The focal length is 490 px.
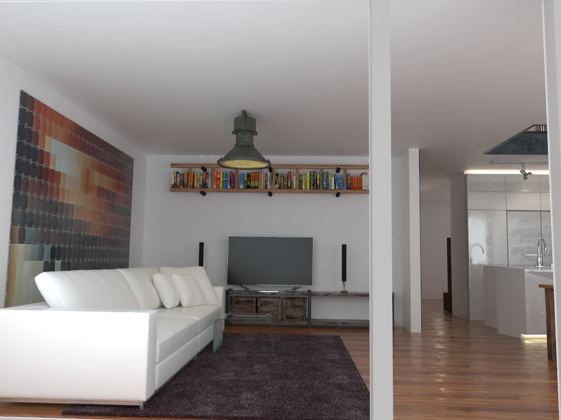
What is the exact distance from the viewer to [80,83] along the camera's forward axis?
4430 millimetres

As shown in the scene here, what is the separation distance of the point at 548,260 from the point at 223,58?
6.73 m

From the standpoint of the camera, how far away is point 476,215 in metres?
8.11

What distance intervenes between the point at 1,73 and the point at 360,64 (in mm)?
2833

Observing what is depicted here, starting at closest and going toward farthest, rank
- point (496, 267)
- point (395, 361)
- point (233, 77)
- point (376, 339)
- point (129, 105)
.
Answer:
1. point (376, 339)
2. point (233, 77)
3. point (395, 361)
4. point (129, 105)
5. point (496, 267)

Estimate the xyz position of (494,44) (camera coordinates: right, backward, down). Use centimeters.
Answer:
(154, -349, -120)

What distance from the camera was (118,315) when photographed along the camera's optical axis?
2981 millimetres

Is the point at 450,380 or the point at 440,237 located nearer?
the point at 450,380

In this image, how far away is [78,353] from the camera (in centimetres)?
296

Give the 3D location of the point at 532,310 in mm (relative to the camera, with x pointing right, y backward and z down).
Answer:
(3159, -6083, 1259)

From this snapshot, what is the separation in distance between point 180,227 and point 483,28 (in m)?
5.18

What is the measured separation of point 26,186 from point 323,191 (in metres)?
4.08

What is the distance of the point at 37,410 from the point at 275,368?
183 centimetres

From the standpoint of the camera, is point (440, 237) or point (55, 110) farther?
point (440, 237)

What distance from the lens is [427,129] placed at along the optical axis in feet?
18.9

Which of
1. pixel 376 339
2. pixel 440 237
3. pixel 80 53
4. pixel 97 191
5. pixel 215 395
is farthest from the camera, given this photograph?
pixel 440 237

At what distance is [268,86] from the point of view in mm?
4424

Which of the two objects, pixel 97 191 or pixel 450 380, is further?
pixel 97 191

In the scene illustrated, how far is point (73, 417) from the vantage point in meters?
2.83

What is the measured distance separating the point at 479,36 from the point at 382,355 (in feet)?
7.88

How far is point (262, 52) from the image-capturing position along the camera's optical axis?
3692 millimetres

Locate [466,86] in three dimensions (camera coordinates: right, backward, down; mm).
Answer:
(1663, -4344, -1105)

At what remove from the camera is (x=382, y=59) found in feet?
7.60
